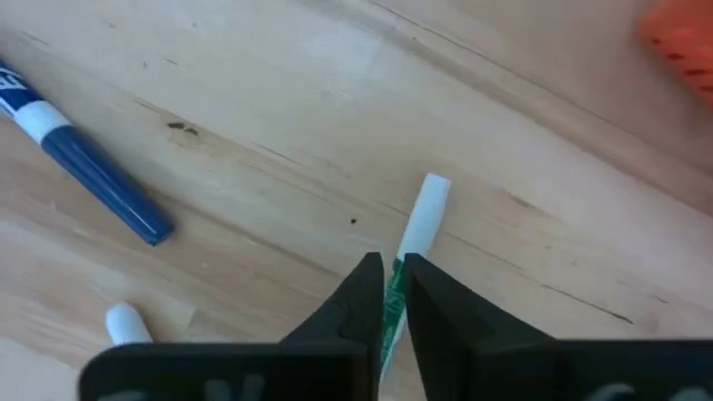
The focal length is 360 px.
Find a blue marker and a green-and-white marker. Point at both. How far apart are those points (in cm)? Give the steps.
Blue marker: pixel (72, 149), depth ~ 11.4 cm
Green-and-white marker: pixel (429, 207), depth ~ 11.7 cm
Gap in the image plane ~ 11.5 cm
Depth gap = 11.7 - 11.4 = 0.3 cm
Straight-line distance = sqrt(gap in the image plane**2 + depth gap**2) = sqrt(11.5**2 + 0.3**2) = 11.5 cm
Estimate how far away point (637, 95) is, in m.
0.11
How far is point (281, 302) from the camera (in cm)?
12.9
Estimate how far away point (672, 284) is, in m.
0.12
